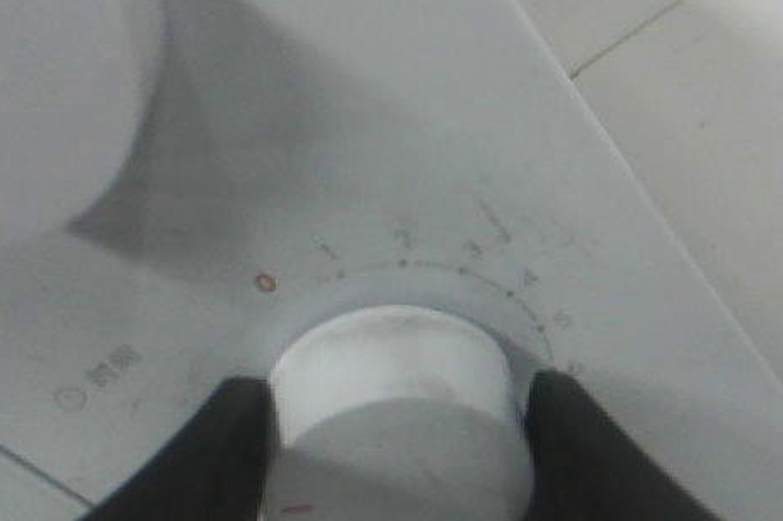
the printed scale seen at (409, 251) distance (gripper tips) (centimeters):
3
